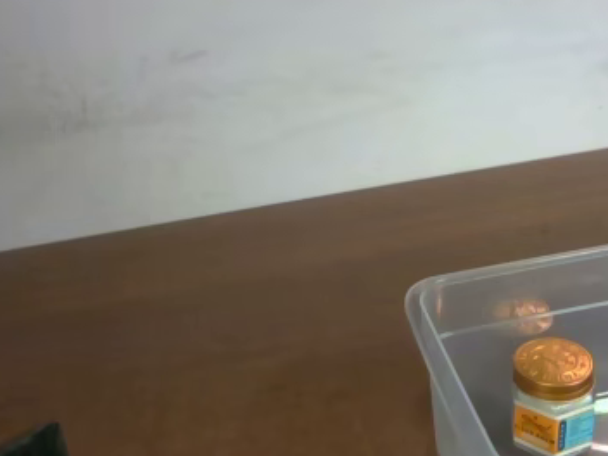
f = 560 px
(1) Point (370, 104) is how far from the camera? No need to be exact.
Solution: about 60 cm
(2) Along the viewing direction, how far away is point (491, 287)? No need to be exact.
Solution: about 27 cm
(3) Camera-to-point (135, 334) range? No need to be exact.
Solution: about 45 cm
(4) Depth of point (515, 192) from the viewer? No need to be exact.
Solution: about 58 cm
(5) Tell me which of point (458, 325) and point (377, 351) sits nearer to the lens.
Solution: point (458, 325)
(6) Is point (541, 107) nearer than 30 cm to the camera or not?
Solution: no
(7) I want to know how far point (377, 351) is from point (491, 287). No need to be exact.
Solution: about 13 cm
